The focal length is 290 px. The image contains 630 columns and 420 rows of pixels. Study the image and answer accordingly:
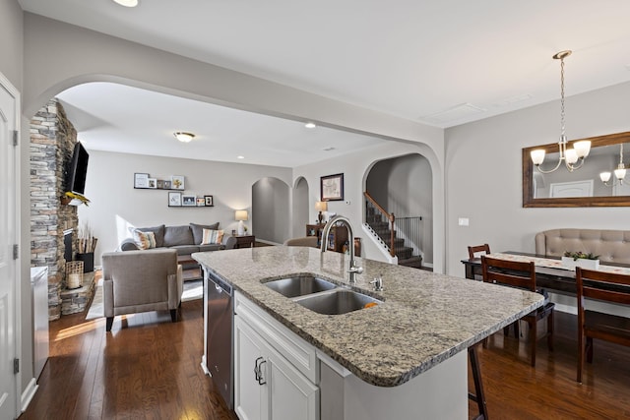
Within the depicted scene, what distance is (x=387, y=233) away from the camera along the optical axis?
691cm

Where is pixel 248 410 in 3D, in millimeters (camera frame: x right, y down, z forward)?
(-358, 1083, 1575)

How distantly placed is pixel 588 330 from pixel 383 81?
2.71 m

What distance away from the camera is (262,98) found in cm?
291

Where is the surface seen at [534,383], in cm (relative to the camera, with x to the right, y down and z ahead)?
(163, 129, 217)

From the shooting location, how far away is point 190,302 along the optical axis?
13.6 feet

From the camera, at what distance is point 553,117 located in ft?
11.7

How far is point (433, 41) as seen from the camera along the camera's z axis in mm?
2320

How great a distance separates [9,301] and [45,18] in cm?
187

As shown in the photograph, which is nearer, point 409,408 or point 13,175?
point 409,408

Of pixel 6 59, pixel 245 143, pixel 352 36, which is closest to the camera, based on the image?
pixel 6 59

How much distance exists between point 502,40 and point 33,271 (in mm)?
4104

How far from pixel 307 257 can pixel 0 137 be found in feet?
6.73

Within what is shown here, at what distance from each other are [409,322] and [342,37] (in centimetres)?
212

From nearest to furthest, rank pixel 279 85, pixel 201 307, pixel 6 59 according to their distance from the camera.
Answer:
pixel 6 59 < pixel 279 85 < pixel 201 307

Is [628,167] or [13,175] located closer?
[13,175]

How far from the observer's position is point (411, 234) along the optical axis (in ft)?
22.9

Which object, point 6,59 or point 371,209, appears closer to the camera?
point 6,59

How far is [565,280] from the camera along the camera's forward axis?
7.96ft

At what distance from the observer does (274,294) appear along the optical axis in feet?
4.62

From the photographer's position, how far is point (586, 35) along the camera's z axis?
226 cm

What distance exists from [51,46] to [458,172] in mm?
4778

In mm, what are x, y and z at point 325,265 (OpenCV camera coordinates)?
(74, 396, 2096)
